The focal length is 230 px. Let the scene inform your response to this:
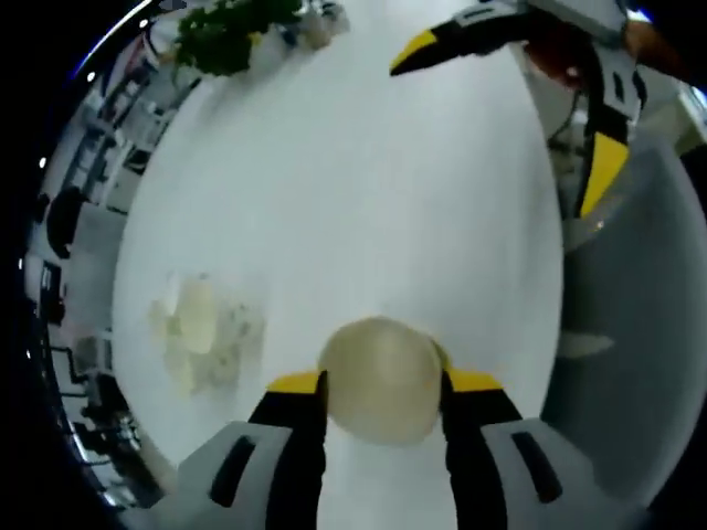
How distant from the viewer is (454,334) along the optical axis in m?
0.203

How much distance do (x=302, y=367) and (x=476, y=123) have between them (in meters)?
0.357

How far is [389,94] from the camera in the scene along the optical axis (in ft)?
0.896

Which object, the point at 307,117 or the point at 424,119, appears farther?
the point at 307,117

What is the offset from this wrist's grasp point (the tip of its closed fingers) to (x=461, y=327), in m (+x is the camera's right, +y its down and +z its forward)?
(0.080, 0.001, 0.079)

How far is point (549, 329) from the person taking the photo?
0.593ft

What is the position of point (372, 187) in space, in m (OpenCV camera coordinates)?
(-0.005, -0.093, 0.248)

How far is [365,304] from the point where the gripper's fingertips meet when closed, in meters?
0.105

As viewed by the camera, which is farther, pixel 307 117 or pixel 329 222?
pixel 307 117

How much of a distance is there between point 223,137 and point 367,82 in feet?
1.027

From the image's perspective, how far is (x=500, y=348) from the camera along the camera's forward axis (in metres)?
0.190

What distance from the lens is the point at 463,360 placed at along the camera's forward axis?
0.645 ft

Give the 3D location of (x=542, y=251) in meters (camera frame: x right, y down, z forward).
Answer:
(0.168, -0.021, 0.195)

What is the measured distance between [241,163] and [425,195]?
305 millimetres

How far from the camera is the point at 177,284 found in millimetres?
195

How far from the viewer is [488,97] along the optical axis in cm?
23.9

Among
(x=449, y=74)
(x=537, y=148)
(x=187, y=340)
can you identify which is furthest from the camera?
(x=449, y=74)

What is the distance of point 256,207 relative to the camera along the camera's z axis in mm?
284

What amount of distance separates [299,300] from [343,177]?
150 millimetres

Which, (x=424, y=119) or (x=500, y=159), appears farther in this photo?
(x=424, y=119)

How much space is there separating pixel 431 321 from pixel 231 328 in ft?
0.633

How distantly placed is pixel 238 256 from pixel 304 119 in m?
0.230

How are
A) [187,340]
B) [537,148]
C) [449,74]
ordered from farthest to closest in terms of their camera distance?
[449,74]
[537,148]
[187,340]

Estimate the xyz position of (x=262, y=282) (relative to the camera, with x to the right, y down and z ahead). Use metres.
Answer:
(-0.138, 0.013, 0.260)

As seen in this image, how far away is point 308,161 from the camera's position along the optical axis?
0.909ft

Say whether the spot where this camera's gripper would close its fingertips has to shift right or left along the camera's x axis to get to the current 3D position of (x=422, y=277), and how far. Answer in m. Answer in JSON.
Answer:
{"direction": "right", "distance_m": 0.045}

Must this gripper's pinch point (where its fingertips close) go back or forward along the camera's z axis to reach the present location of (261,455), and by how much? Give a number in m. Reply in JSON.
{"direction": "back", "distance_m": 0.077}
